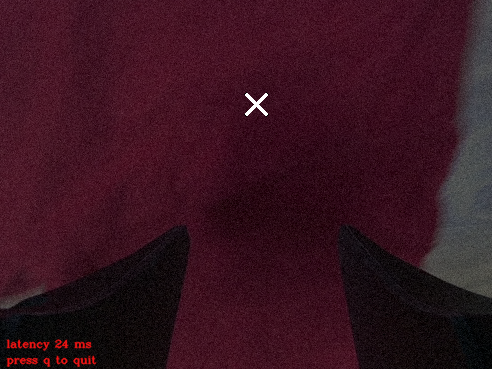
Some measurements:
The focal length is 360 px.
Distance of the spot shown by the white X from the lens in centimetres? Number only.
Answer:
14.9
